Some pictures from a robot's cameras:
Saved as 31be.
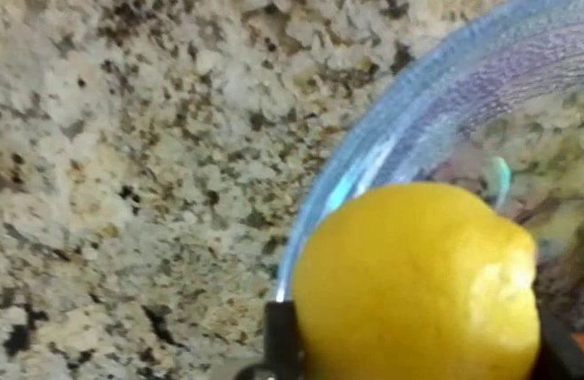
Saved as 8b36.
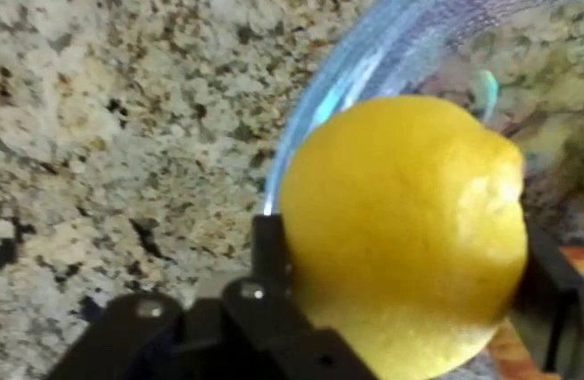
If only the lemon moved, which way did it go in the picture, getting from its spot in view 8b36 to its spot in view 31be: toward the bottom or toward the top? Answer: toward the bottom
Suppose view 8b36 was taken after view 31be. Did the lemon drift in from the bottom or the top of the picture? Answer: the bottom
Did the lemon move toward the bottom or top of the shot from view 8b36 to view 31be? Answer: bottom
